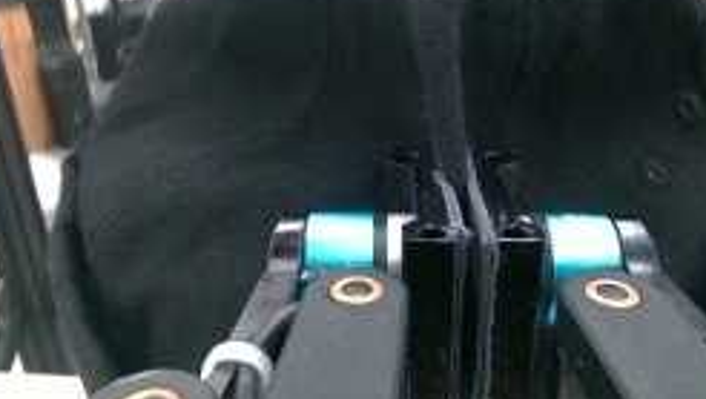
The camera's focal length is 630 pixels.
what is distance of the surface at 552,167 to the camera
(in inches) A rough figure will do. 6 inches.
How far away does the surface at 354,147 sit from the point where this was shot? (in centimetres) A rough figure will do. 13 centimetres.
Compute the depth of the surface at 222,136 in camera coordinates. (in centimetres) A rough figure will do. 15 centimetres.
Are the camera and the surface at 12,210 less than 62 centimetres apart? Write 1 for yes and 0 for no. 0
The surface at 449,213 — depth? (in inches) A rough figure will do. 4 inches.
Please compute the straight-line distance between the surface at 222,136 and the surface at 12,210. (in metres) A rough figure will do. 1.16 metres.
